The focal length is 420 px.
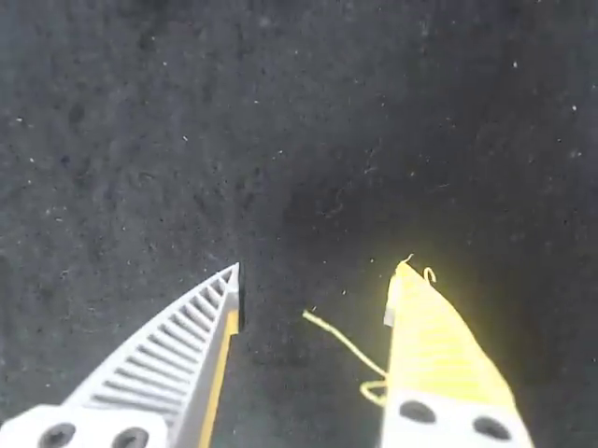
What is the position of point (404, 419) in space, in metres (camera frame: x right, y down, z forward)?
(0.020, 0.034, 0.073)

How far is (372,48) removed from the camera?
0.494 feet

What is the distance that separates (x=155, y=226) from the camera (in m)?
0.156

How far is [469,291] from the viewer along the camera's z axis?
162mm

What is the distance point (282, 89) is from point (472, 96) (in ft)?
0.224

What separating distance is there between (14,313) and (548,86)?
0.213m

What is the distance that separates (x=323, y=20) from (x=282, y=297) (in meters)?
0.101

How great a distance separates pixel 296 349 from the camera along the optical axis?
163mm

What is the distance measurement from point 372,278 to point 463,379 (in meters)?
0.077

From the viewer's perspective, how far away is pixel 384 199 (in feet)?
0.515

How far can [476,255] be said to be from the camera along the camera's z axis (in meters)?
0.160

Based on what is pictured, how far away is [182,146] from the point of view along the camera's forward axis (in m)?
0.153

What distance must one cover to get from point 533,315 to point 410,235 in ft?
0.190

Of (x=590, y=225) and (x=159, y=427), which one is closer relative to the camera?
(x=159, y=427)

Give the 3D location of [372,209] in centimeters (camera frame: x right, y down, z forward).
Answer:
(3.2, -0.3, 15.7)

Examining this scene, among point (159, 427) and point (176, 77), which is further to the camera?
point (176, 77)

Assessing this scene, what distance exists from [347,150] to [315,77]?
0.028m

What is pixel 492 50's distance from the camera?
15.1 cm

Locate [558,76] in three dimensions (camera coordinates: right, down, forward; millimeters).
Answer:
(98, -51, 153)

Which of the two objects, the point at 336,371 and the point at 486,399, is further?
the point at 336,371

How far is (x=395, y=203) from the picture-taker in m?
0.157
